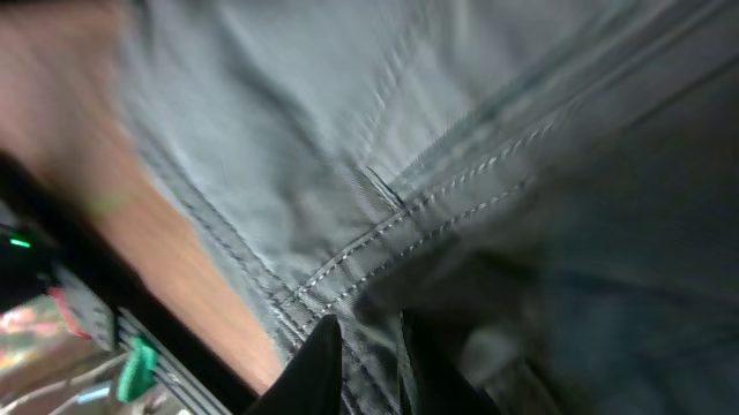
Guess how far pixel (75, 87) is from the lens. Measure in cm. 22.2 cm
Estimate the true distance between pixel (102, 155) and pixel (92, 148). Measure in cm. 1.0 cm
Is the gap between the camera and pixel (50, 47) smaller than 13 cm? no
